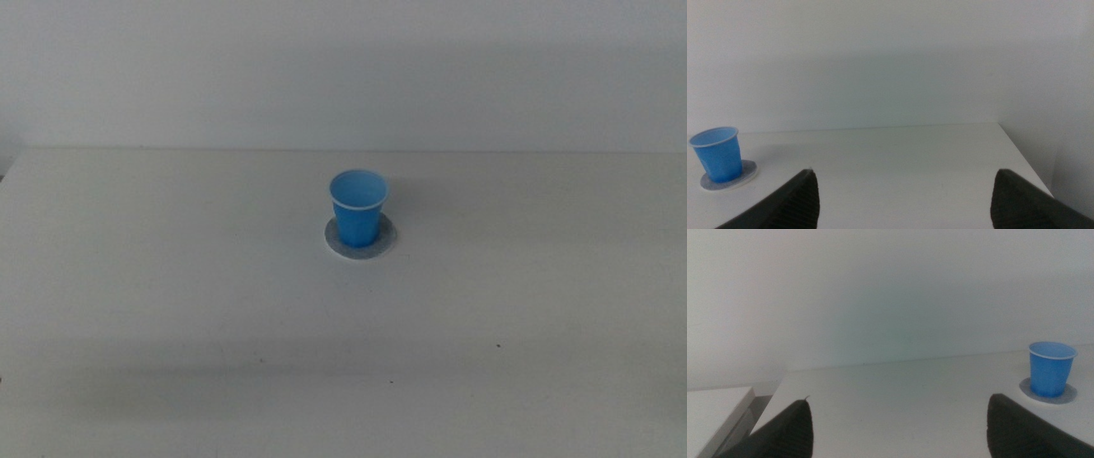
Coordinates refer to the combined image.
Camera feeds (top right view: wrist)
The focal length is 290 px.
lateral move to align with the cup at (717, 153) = Left 28.2 cm.
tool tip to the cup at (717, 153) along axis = 30.7 cm.
